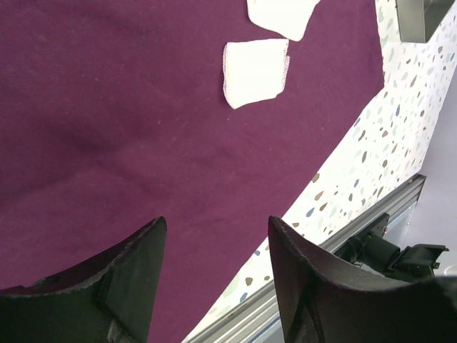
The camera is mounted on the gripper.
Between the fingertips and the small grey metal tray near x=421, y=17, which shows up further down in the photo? the fingertips
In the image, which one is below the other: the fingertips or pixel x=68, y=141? the fingertips
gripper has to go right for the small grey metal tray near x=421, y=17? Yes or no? yes
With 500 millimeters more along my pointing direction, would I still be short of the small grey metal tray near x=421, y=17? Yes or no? no
